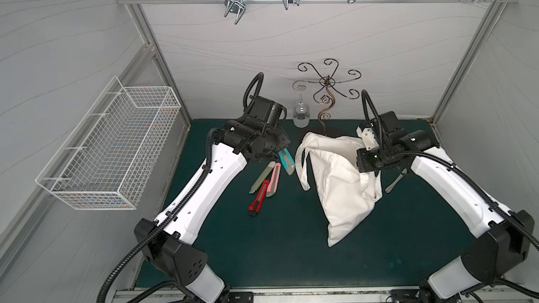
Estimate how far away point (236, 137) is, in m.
0.511
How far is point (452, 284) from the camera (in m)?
0.587
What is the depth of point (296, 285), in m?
0.796
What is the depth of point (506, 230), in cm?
47.9
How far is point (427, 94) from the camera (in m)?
1.168
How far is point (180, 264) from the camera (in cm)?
41.6
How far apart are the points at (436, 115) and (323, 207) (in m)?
0.791
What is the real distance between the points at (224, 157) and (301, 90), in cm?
45.9
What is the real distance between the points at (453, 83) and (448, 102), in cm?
9.6
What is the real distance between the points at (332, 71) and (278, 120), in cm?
43.9
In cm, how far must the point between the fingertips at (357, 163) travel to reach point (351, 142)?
7.1
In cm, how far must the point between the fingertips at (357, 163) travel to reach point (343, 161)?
8.2
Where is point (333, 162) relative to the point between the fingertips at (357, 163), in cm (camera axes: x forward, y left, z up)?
-6.2, 8.4, 0.8
